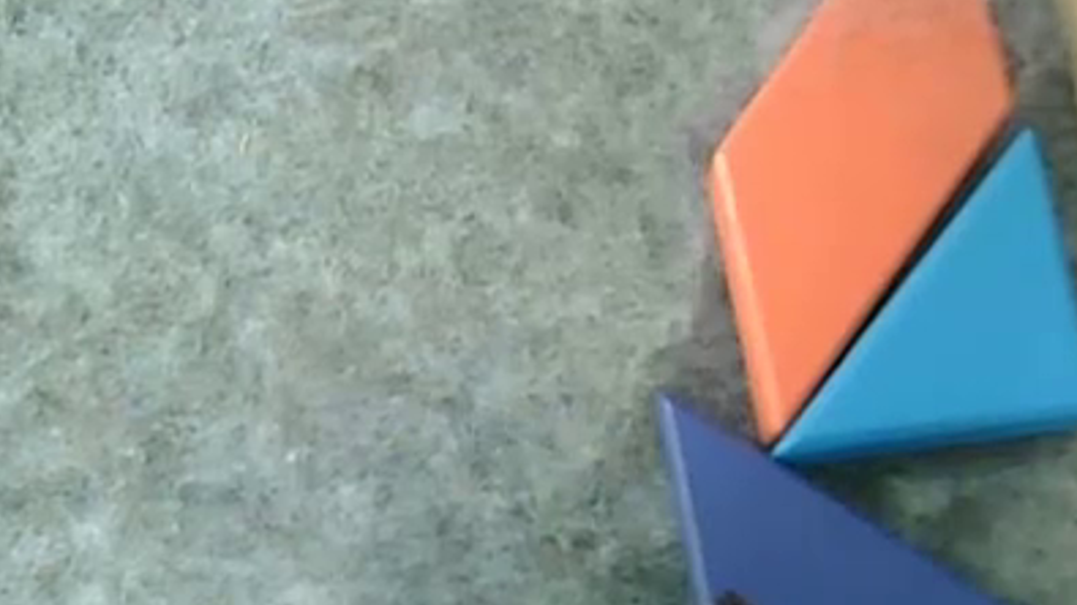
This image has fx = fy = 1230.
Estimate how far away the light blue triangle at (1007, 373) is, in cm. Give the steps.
Real size ≈ 2.4 cm
Edge pixels: (896, 289), (1076, 426)
Apparent size = √((1076 - 896)² + (426 - 289)²) = 226 px
Distance from the camera = focal length · real size / apparent size = 1230 · 2.4 / 226 = 13.1 cm
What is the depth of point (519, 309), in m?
0.16
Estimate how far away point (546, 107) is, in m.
0.16
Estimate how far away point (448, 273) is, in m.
0.16
